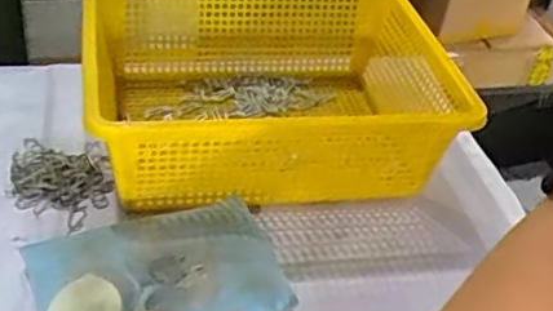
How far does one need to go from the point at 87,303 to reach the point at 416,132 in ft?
0.867

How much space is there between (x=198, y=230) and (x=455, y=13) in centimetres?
124.0

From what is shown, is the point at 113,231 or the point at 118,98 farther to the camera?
the point at 118,98

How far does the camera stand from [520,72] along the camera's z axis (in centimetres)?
176.1

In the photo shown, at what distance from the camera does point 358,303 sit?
0.545m

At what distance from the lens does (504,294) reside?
0.916 ft

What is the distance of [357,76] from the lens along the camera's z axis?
769 millimetres

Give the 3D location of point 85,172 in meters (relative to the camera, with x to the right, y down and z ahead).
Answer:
(-0.155, 0.014, 0.610)

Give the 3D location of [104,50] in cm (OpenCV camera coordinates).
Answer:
(-16.4, -9.9, 70.8)

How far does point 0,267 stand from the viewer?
0.523m

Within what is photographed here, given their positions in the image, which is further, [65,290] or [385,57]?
[385,57]

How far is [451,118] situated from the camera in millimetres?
561

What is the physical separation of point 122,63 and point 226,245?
0.268 meters

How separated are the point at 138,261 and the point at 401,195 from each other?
236mm

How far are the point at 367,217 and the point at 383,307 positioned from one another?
94 millimetres

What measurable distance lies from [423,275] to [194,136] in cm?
20.1

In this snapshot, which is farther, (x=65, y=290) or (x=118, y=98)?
(x=118, y=98)

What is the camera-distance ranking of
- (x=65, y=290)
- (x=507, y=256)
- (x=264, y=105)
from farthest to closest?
1. (x=264, y=105)
2. (x=65, y=290)
3. (x=507, y=256)

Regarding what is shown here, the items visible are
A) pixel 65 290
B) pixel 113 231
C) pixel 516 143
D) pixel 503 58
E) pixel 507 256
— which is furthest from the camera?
pixel 503 58

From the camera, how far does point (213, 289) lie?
0.494 metres

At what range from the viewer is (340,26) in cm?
74.6

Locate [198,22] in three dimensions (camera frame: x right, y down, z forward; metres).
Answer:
(-0.075, -0.127, 0.713)

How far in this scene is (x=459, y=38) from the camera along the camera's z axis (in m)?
1.694
